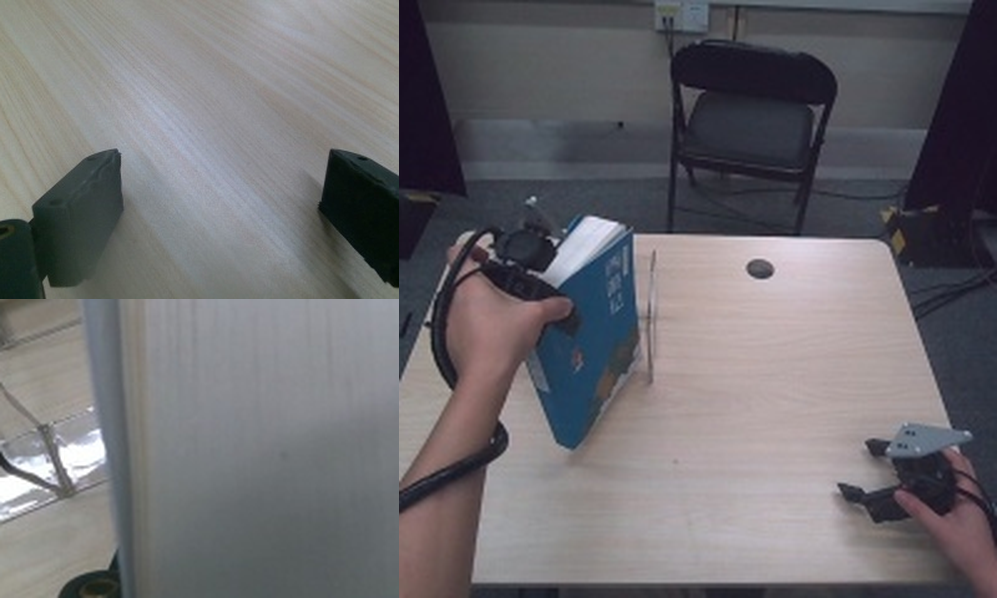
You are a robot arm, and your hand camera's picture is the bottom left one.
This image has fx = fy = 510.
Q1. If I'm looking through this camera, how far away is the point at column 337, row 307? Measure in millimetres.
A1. Roughly 60 mm.

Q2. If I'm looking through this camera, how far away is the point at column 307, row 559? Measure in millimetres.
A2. Roughly 58 mm.

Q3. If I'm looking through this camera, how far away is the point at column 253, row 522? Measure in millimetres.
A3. Roughly 59 mm.

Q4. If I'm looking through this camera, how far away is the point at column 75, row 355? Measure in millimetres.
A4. Roughly 323 mm.

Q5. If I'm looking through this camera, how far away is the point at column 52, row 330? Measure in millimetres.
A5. Roughly 324 mm.

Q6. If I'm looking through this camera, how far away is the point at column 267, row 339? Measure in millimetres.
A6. Roughly 61 mm.

